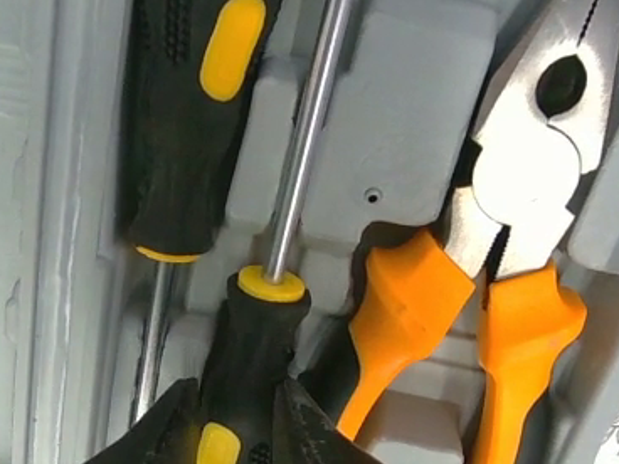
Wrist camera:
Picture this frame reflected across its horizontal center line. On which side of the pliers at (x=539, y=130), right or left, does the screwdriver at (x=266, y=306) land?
left
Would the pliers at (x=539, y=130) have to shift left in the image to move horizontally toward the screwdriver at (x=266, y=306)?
yes
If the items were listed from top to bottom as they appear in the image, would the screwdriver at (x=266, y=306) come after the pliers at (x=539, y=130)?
yes
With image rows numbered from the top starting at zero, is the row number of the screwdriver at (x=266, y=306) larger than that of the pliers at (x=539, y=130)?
yes
